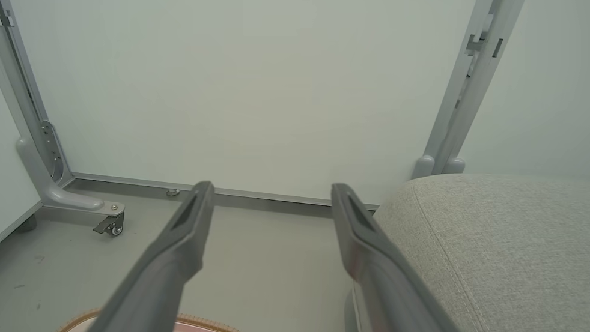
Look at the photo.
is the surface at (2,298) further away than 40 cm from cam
yep
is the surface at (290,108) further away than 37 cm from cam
yep
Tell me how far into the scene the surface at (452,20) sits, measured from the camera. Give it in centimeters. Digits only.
58.1
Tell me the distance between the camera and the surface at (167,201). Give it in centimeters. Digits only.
84.6
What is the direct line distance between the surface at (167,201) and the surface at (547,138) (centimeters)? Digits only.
95.9
